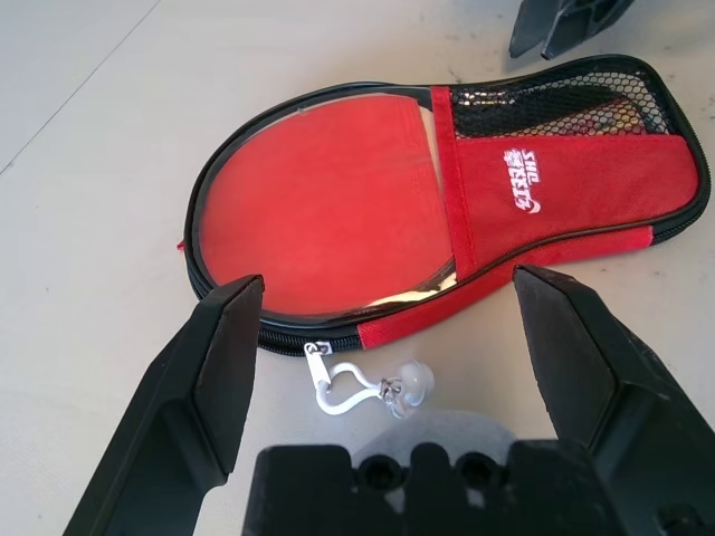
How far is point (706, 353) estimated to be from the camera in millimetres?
185

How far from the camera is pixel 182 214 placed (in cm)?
28.6

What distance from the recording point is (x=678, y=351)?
0.616ft

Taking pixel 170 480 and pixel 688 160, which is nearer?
pixel 170 480

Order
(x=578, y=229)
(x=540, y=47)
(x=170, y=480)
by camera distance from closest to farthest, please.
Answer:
1. (x=170, y=480)
2. (x=578, y=229)
3. (x=540, y=47)

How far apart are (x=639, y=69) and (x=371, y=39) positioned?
19.0cm

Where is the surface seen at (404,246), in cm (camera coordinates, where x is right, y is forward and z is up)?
(2.4, 22.4, 1.2)

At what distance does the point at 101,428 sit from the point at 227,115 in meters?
0.226

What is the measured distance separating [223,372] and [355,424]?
121mm

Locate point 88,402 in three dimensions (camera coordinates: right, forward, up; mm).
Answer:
(-140, 228, -69)

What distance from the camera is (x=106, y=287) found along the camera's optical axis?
0.265 meters

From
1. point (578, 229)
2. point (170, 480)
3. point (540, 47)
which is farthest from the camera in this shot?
point (540, 47)

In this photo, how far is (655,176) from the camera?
21.3 cm

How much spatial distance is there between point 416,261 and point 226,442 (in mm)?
146

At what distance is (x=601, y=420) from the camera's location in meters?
0.078

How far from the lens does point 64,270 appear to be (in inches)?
10.96

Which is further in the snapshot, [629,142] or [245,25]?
[245,25]

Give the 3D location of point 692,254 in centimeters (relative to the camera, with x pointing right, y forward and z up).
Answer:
(15.8, 20.7, 0.8)

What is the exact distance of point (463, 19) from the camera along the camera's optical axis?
0.331 metres

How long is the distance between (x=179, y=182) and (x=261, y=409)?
17.3 cm

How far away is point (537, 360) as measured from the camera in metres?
0.107

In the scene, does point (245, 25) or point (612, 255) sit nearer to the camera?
point (612, 255)
